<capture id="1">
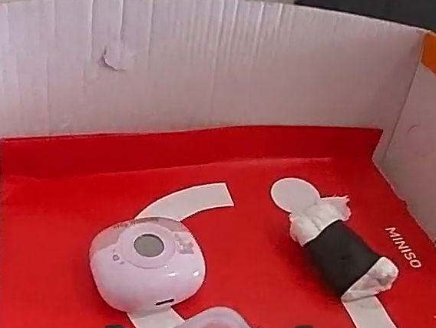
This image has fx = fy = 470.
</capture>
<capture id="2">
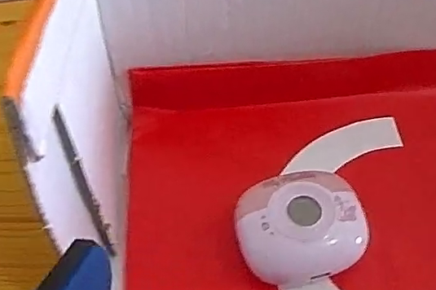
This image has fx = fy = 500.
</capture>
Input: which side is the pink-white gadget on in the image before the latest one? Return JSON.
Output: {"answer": "left"}
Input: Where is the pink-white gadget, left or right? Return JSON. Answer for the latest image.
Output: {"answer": "right"}
